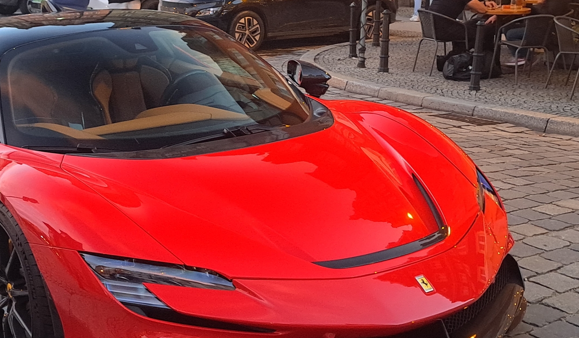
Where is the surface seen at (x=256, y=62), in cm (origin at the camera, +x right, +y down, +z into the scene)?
(-17, -53, 470)

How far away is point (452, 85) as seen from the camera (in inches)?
432

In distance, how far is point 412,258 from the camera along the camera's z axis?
328 centimetres

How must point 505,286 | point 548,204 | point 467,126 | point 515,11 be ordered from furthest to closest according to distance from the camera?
1. point 515,11
2. point 467,126
3. point 548,204
4. point 505,286

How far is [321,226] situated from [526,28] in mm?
8028

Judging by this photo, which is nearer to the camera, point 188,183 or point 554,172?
point 188,183

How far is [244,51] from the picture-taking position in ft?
15.7

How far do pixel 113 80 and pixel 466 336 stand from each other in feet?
6.09

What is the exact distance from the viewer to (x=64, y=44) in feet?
13.8

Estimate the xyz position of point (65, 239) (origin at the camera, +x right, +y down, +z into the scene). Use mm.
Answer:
(-769, 245, 3166)

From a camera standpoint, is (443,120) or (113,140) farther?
(443,120)

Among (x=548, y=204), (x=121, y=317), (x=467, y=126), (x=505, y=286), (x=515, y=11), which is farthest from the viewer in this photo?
(x=515, y=11)

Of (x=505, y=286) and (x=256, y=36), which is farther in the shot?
(x=256, y=36)

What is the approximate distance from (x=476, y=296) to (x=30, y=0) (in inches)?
576

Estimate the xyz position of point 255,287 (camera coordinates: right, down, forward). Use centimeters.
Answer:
(-11, 38, 299)

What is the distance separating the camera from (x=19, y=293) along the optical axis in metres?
3.46

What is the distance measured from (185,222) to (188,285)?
29cm

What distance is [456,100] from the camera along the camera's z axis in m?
9.90

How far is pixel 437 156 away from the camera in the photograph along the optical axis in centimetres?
418

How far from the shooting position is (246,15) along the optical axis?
1388cm

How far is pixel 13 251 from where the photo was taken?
3465 mm

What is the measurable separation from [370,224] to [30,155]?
1360mm

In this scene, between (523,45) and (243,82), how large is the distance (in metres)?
6.91
